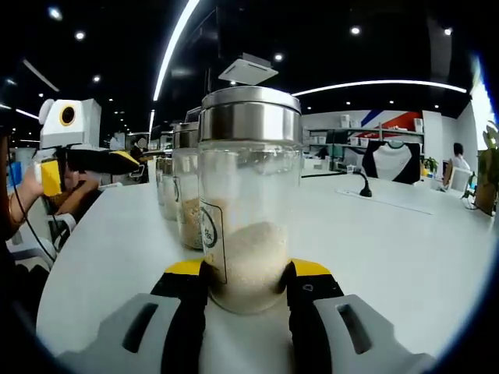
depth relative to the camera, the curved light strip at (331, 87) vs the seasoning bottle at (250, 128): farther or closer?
Farther.
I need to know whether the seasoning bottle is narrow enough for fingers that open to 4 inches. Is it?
Yes.
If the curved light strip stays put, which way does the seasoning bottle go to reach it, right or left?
Right.
